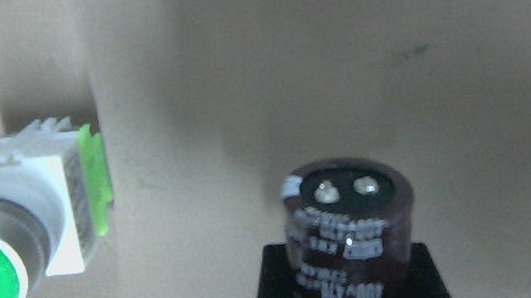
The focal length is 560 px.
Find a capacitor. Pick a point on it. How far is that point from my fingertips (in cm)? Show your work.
Where the fingertips would meet: at (342, 278), depth ≈ 16.0 cm
Capacitor: at (344, 251), depth ≈ 12.6 cm
Forward = object depth − fingertip depth = 12.6 − 16.0 = -3.4 cm
Right of the fingertips ≈ -0.2 cm
Down from the fingertips ≈ -1.9 cm
Straight-line distance = √(forward² + right² + down²) = √((-3.4)² + (-0.2)² + (-1.9)²) = 3.9 cm
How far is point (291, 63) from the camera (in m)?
0.185
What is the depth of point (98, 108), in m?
0.187
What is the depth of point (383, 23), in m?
0.183
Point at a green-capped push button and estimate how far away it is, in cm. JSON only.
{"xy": [11, 226], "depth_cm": 13.7}
